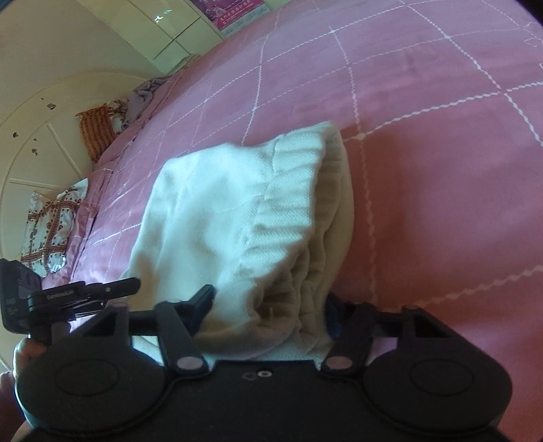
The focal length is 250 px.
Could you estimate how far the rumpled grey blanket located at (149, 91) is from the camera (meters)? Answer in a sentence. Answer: It's roughly 1.121 m from the lens.
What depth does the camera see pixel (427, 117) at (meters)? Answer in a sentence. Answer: That's 0.163 m.
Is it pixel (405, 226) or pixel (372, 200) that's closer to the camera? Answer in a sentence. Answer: It's pixel (405, 226).
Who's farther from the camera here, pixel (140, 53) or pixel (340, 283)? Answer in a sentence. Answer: Pixel (140, 53) lies farther out.
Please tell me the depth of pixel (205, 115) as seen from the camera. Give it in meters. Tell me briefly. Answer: About 0.459 m from the camera.
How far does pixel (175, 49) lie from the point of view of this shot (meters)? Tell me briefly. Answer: Roughly 1.486 m.
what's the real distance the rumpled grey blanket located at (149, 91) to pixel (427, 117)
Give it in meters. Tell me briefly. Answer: roughly 1.400 m
